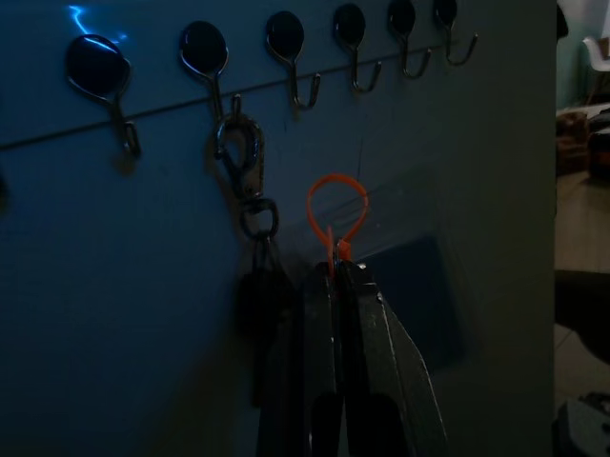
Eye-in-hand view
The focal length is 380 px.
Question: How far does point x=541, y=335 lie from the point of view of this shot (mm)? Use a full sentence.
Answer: In this image, the depth of point x=541, y=335 is roughly 430mm.

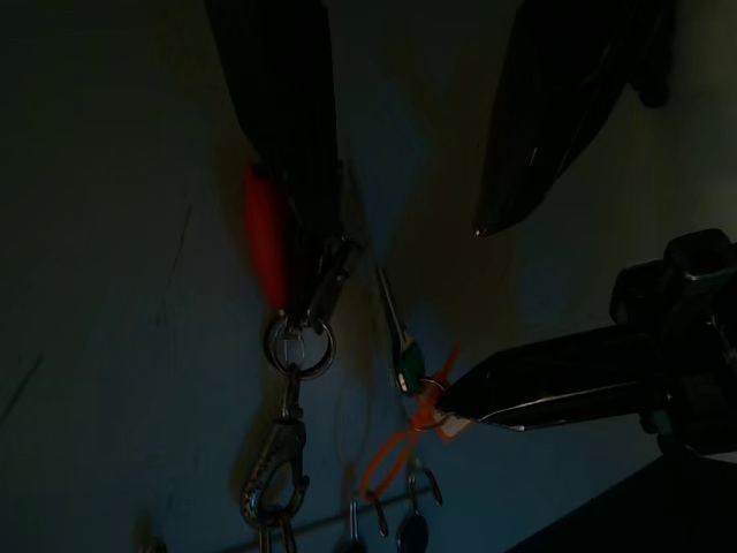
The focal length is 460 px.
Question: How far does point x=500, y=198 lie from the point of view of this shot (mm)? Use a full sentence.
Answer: In this image, the depth of point x=500, y=198 is roughly 92mm.

